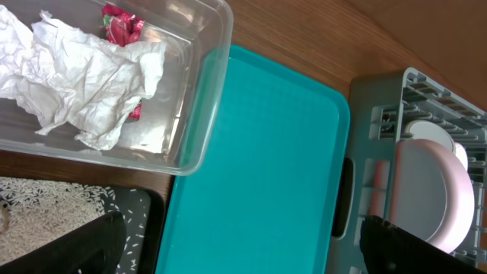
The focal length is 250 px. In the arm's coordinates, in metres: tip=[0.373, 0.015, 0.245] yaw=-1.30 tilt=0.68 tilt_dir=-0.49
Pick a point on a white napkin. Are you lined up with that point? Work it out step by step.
White napkin: pixel (78, 79)
Spot straight below the gripper: (163, 175)
Error right in the picture: about -0.073 m
Error up in the picture: about 0.092 m
Picture right, in the arm's axes = (cos(yaw), sin(yaw)) = (cos(-1.30), sin(-1.30)) = (0.267, -0.964)
Picture up, in the arm's axes = (-sin(yaw), cos(yaw)) = (0.964, 0.267)
Move = error right * picture right + error up * picture up = -0.073 * (0.267, -0.964) + 0.092 * (0.964, 0.267) = (0.069, 0.095) m
New position = tip + move = (0.373, 0.015) + (0.069, 0.095) = (0.442, 0.110) m
Length of the move = sqrt(0.069^2 + 0.095^2) = 0.117 m
Lined up (within 0.02 m)? 0.117 >= 0.02, so no
